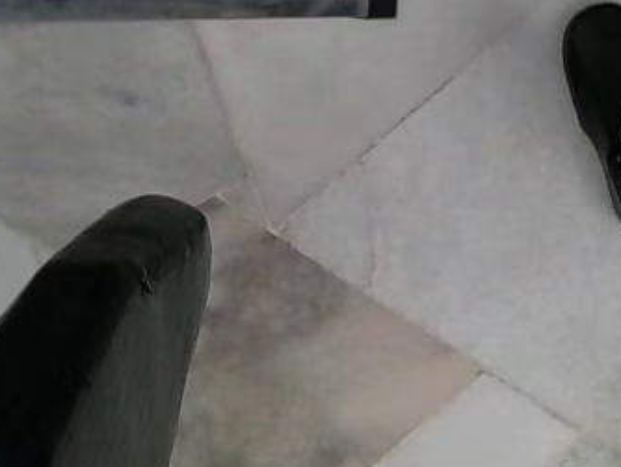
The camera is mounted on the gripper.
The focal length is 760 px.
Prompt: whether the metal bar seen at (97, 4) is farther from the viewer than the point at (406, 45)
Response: No

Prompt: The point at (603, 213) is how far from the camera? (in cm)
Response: Roughly 61.6 cm

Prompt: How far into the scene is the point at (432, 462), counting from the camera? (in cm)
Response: Roughly 73.1 cm

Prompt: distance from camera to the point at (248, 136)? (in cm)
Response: Roughly 66.6 cm

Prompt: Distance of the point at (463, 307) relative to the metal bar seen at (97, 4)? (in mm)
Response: Roughly 402 mm

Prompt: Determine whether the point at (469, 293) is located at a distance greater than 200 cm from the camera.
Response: No

